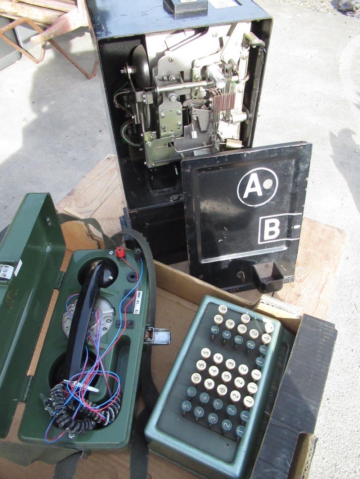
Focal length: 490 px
<question>Compute the depth of the black telephone handset in camera coordinates. Tell me briefly.</question>
<answer>Roughly 0.802 m from the viewpoint.</answer>
<question>How far away does the payphone internal mechanism sit from the point where this was shot? Tell me briefly.</question>
<answer>Depth: 0.849 m.</answer>
<question>distance from camera to the white painted circle? Answer in a sentence.</question>
<answer>It's roughly 0.875 m from the lens.</answer>
